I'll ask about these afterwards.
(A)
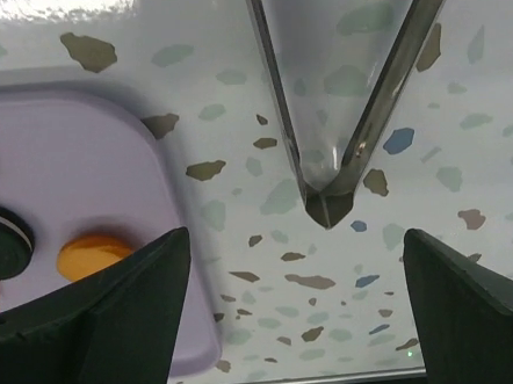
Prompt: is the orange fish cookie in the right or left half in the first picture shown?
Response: left

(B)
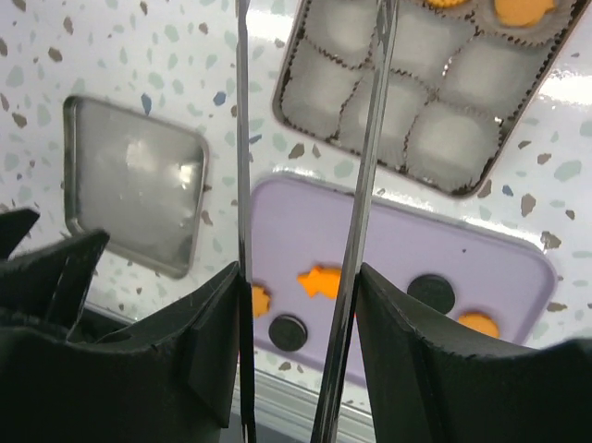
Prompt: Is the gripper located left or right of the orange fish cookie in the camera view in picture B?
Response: left

